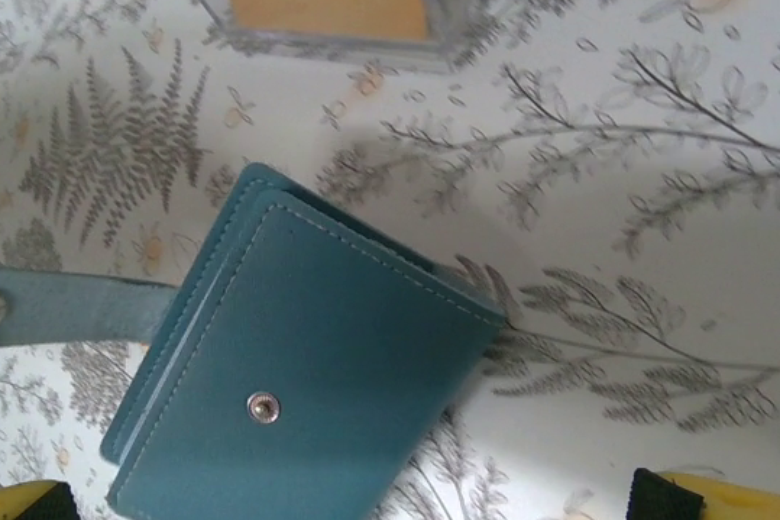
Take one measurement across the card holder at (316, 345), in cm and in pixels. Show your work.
Actual size ≈ 7.3 cm
Edge pixels: (162, 322), (404, 461)
Size in the image = √((404 - 162)² + (461 - 322)²) = 279 px
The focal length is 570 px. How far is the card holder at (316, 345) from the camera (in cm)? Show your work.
Depth = focal length × actual size / size in the image = 570 × 7.3 / 279 = 14.9 cm
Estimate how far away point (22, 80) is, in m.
0.335
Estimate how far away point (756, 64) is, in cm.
12.6
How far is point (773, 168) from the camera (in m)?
0.122
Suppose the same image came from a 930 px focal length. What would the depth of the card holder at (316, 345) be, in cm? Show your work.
Depth = focal length × actual size / size in the image = 930 × 7.3 / 279 = 24.3 cm
